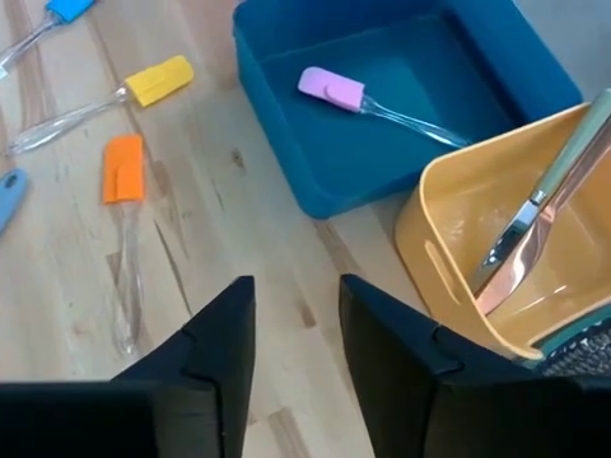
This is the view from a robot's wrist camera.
(1) In the actual world, the spot at pixel [139, 60] is how far from the spot at pixel [317, 409]?
Solution: Around 0.335 meters
(2) Ranking the spot at pixel [317, 409] and the spot at pixel [593, 252] by distance from the camera, which comes out farther?
Solution: The spot at pixel [593, 252]
(3) distance from camera to the spot at pixel [139, 60]?
Solution: Around 0.367 meters
(4) Report the point-to-point distance between the spot at pixel [419, 171] and the spot at pixel [322, 154].
Solution: Around 0.096 meters
